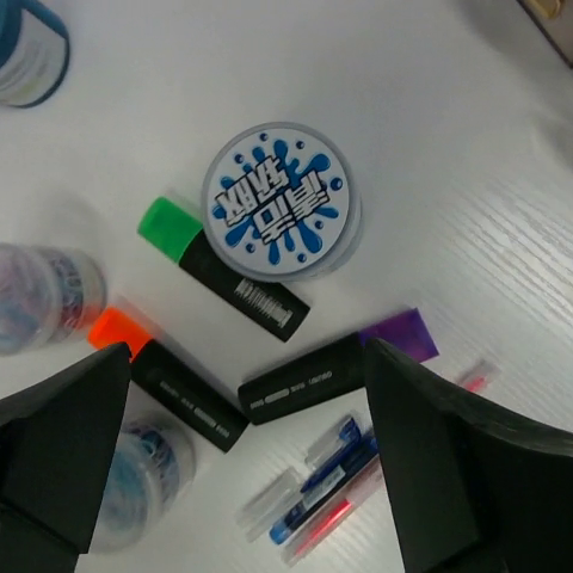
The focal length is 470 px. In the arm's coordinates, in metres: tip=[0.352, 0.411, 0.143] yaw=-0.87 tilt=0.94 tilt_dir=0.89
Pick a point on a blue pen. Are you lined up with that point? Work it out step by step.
Blue pen: pixel (349, 435)
Going straight down, the gripper lands at: (304, 333)
Gap right in the image ≈ 0.023 m
Gap up in the image ≈ -0.053 m
Image right, in the arm's axes = (cos(yaw), sin(yaw)) = (cos(-0.87), sin(-0.87)) = (0.645, -0.764)
Image up, in the arm's axes = (-sin(yaw), cos(yaw)) = (0.764, 0.645)
Move = gap right × image right + gap up × image up = 0.023 × (0.645, -0.764) + (-0.053) × (0.764, 0.645) = (-0.026, -0.052) m
New position = tip + move = (0.352, 0.411) + (-0.026, -0.052) = (0.326, 0.359) m
Distance to move = √((-0.026)² + (-0.052)²) = 0.058 m
Lined up (within 0.02 m)? 0.058 ≥ 0.02, so no
